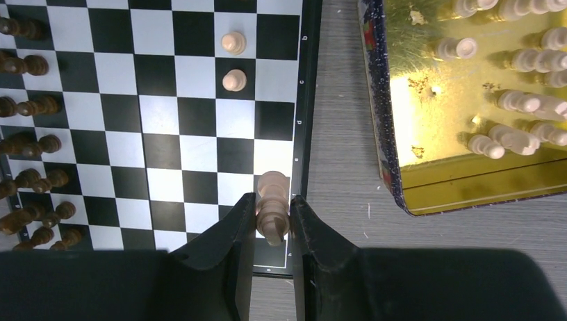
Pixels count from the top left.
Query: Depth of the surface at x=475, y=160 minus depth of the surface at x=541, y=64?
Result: Something like 5.5 cm.
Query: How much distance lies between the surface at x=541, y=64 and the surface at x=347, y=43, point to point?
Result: roughly 13.1 cm
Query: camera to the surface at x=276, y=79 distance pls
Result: The depth is 23.2 cm.
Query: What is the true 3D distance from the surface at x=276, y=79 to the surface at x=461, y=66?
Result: Straight line: 14.5 cm.
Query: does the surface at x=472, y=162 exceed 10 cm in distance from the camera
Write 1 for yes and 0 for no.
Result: 1
